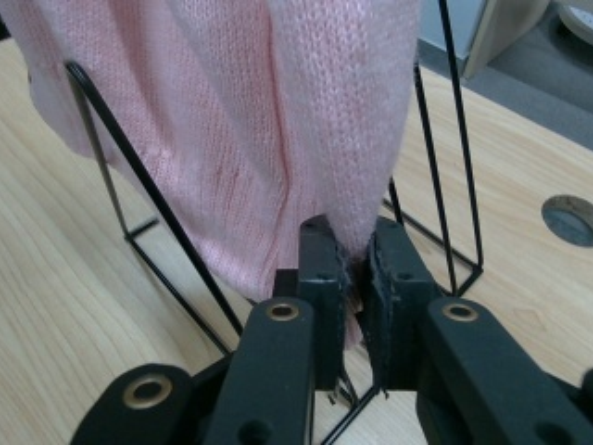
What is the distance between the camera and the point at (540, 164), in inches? approximately 12.9 in
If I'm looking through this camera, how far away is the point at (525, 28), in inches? approximately 59.2 in
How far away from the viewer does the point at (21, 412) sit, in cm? approximately 22.3 cm
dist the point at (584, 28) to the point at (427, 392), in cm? approximately 180.3 cm
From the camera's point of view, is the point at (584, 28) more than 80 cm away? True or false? true
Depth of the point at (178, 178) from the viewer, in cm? approximately 14.8 cm
